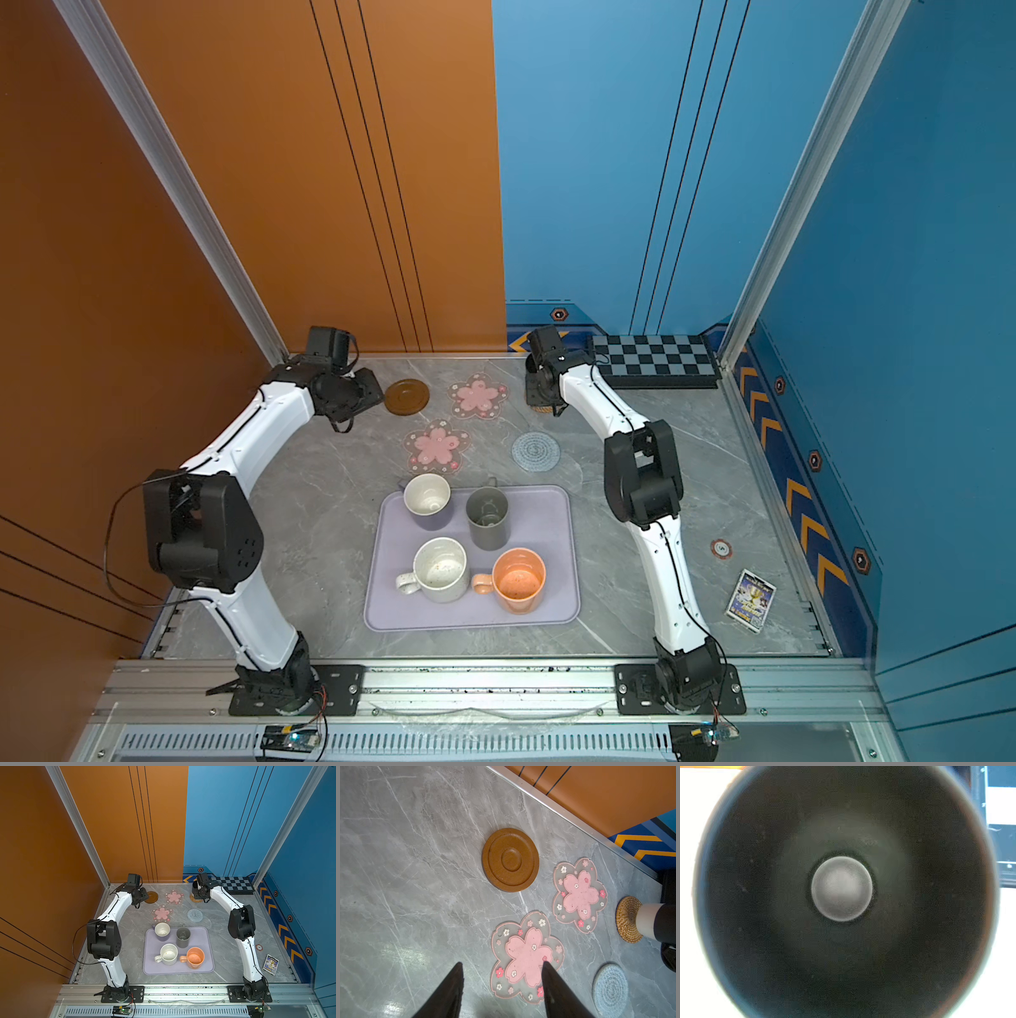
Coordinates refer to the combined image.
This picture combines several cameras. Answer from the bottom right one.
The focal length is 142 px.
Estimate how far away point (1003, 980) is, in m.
0.15
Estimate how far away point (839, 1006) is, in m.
0.07
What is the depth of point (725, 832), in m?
0.06
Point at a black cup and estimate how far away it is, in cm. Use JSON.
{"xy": [839, 962], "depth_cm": 9.3}
